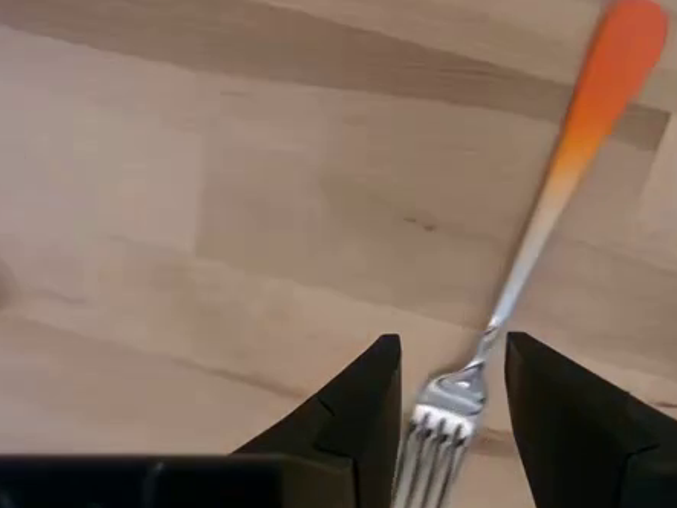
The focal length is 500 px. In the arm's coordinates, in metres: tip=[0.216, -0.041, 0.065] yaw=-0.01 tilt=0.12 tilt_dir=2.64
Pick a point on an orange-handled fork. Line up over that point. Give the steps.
Orange-handled fork: at (627, 43)
Going straight down, the gripper lands at: (462, 253)
Offset right in the picture ≈ 0.050 m
Offset up in the picture ≈ 0.071 m
Picture right, in the arm's axes = (cos(yaw), sin(yaw)) = (cos(-0.01), sin(-0.01)) = (1.000, -0.010)
Picture up, in the arm's axes = (-sin(yaw), cos(yaw)) = (0.010, 1.000)
Move = offset right × picture right + offset up × picture up = 0.050 × (1.000, -0.010) + 0.071 × (0.010, 1.000) = (0.051, 0.070) m
Goal = tip + move = (0.216, -0.041) + (0.051, 0.070) = (0.267, 0.029) m
Length of the move = √(0.051² + 0.070²) = 0.087 m
Lined up to begin with (within 0.02 m)? 0.087 ≥ 0.02, so no
